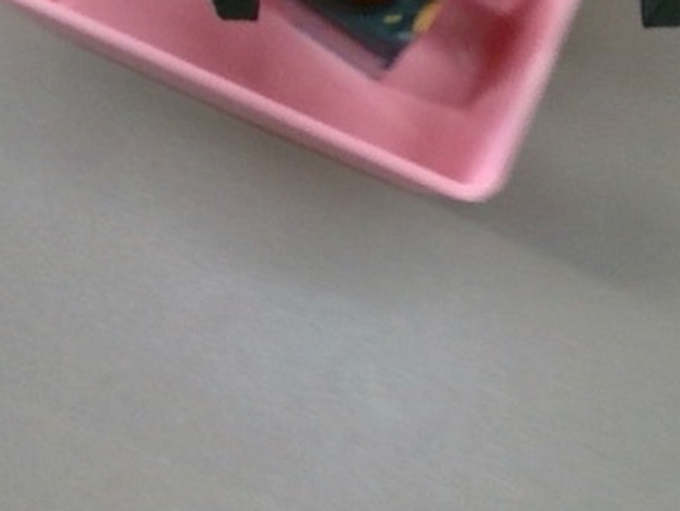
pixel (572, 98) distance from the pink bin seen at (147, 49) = 14 centimetres
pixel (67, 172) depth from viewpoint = 27 centimetres
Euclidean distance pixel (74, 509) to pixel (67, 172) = 10 centimetres
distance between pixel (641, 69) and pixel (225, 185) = 14 centimetres
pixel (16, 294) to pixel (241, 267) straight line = 7 centimetres
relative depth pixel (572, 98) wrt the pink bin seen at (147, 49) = 7 centimetres
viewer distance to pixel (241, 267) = 27 centimetres
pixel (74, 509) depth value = 26 centimetres
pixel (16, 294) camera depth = 27 centimetres
